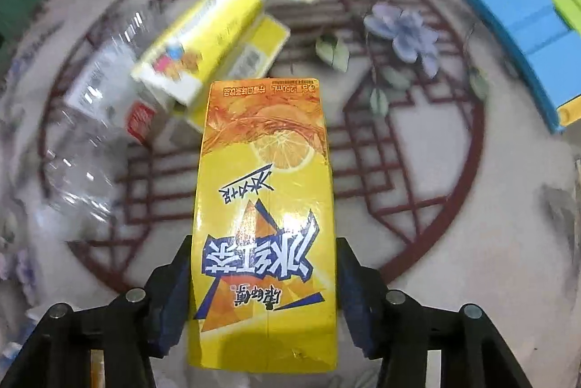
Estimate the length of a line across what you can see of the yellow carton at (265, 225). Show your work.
Physical span: about 5.3 cm
Edge pixels: (193, 225), (333, 225)
Span in pixels = 333 - 193 = 140 px
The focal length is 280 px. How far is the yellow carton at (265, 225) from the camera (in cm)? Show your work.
Depth = focal length * physical span / span in pixels = 280 * 5.3 / 140 = 10.6 cm
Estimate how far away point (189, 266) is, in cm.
9.7
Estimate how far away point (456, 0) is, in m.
0.221
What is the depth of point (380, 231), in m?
0.151
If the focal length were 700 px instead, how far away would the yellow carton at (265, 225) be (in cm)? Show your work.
Depth = focal length * physical span / span in pixels = 700 * 5.3 / 140 = 26.5 cm
